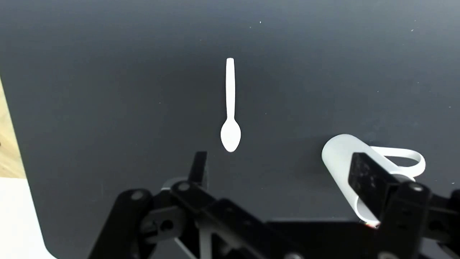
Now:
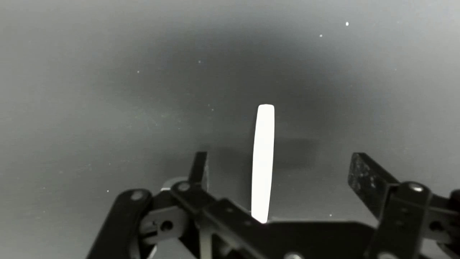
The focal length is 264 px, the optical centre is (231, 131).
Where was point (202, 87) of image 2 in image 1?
[202, 50]
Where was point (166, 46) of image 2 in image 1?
[186, 32]
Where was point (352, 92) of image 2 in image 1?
[267, 50]
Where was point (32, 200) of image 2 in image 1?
[124, 108]
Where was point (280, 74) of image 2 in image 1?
[235, 43]
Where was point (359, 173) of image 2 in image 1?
on the gripper
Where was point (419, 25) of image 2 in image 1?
[290, 20]
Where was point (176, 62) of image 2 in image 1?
[191, 39]
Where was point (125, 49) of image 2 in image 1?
[169, 34]
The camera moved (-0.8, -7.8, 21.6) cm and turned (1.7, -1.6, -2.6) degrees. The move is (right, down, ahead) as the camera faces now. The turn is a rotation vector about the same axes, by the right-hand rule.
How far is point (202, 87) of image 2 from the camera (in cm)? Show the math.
Match in image 1: (202, 50)
Lens distortion: small
Corrected for the turn = (202, 50) rotated by (-1.7, 1.6, 2.6) degrees = (213, 58)
Disparity in y = 58 − 87 = -29 px
Pixels from centre = 58 − 131 = -73 px
Depth = (focal length × move down − pixels from centre × move ahead) ÷ disparity = (264 × (-7.8) − (-73) × 21.6) ÷ (-29) = (-2059.2 − (-1576.8)) ÷ (-29) = -482.4 ÷ (-29) = 16.6 cm
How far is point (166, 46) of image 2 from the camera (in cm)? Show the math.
Match in image 1: (186, 32)
Lens distortion: small
Corrected for the turn = (186, 32) rotated by (-1.7, 1.6, 2.6) degrees = (198, 39)
Disparity in x = 198 − 166 = 32 px
Pixels from centre = 198 − 231 = -33 px
Depth = (focal length × move right − pixels from centre × move ahead) ÷ disparity = (264 × (-0.8) − (-33) × 21.6) ÷ 32 = (-211.2 − (-712.8)) ÷ 32 = 501.6 ÷ 32 = 15.7 cm
